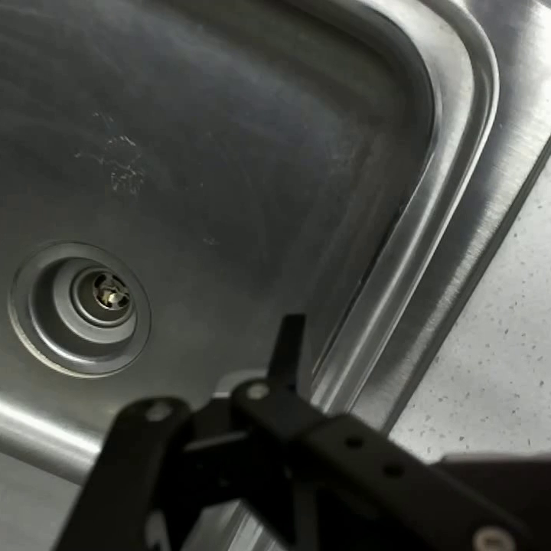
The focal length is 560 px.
Q: How wide is the drain at 79,304 from the gripper's point of view in centimetres? A rough figure will do.
A: around 11 cm
